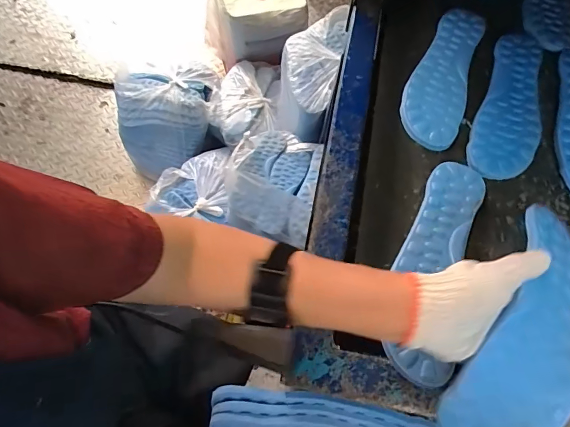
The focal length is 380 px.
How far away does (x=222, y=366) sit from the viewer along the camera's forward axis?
0.48m

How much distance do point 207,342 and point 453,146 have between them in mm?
414

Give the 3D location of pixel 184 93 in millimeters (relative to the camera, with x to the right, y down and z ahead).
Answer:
(-284, -341, 1082)

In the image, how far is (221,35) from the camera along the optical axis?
50.64 inches

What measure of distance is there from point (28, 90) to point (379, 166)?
4.414ft

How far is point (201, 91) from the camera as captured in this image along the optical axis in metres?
1.12

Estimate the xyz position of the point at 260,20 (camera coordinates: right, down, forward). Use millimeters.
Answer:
(-68, -535, 1059)

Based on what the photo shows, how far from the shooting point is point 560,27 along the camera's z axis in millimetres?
605

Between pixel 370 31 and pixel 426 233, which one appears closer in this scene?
pixel 426 233

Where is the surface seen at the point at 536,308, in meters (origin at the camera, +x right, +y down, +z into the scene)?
(0.217, 0.082, 0.330)

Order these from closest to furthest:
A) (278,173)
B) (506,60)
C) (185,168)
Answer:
(506,60) < (278,173) < (185,168)

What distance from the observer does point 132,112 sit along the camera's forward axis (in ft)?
3.52

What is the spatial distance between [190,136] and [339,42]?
48.3 centimetres

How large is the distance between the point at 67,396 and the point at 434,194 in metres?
0.42

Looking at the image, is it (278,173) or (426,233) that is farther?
(278,173)

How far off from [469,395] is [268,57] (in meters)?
1.08

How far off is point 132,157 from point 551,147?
107.8 centimetres

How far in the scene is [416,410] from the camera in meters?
0.37

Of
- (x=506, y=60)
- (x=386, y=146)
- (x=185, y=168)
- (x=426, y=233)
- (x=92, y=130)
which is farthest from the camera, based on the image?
(x=92, y=130)

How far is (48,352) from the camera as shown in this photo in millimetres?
258

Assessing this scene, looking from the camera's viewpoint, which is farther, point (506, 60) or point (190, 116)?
point (190, 116)

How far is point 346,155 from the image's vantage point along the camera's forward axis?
19.05 inches

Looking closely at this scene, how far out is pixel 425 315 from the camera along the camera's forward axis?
0.29 metres
